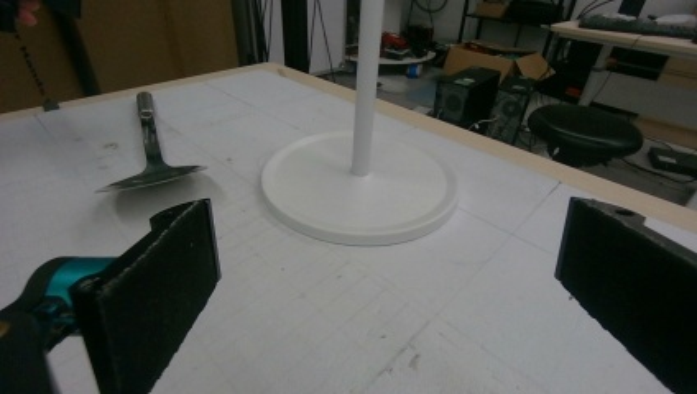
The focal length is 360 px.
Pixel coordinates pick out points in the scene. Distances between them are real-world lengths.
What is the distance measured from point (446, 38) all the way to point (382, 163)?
3.439m

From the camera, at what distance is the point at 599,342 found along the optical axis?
9.21 inches

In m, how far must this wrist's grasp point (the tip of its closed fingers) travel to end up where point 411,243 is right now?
0.203

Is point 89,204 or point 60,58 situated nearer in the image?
point 89,204

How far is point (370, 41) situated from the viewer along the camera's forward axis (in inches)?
11.96

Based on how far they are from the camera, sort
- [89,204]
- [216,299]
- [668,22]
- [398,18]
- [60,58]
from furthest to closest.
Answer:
1. [398,18]
2. [60,58]
3. [668,22]
4. [89,204]
5. [216,299]

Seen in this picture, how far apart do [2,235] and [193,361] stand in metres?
0.228

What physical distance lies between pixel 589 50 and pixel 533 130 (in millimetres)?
1627

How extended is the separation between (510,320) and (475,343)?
1.35 inches

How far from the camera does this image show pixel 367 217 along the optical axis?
0.319 m

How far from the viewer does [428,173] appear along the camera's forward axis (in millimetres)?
386

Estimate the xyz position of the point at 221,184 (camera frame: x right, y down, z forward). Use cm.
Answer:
(-13.4, -1.2, 37.7)

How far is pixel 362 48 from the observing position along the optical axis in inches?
12.15

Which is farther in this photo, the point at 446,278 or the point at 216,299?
the point at 446,278

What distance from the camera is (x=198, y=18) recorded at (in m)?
1.844

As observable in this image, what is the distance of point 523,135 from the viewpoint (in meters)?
1.783

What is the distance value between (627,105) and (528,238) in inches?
72.37

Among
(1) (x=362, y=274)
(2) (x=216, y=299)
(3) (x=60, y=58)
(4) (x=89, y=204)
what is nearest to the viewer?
(2) (x=216, y=299)

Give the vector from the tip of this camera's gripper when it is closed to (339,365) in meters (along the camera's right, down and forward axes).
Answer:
(-0.014, 0.096, 0.104)

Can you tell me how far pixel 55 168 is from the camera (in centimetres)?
39.4

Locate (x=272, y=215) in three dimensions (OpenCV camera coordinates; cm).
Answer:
(-7.2, 1.8, 33.5)

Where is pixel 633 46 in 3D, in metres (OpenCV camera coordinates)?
(0.981, -0.515, 1.221)

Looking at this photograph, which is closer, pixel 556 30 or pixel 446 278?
pixel 446 278

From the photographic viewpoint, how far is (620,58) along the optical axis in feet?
5.441

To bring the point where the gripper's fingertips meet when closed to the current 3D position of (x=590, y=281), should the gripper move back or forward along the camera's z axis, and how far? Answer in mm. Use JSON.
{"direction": "back", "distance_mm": 35}

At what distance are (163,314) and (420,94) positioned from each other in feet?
9.053

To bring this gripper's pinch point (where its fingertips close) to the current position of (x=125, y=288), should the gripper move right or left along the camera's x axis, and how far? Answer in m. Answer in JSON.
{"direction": "left", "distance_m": 0.044}
